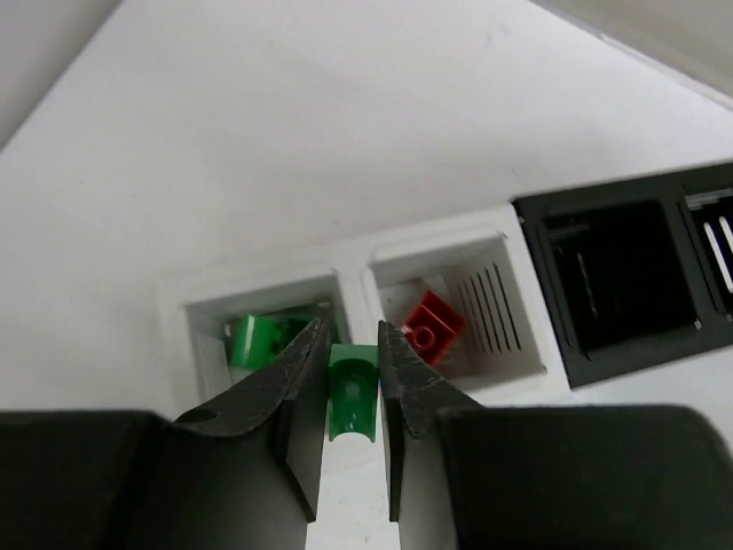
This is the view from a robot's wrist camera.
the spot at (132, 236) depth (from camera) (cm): 33.7
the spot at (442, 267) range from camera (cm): 30.0
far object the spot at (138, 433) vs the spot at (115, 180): spot at (115, 180)
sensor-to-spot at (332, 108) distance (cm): 38.3
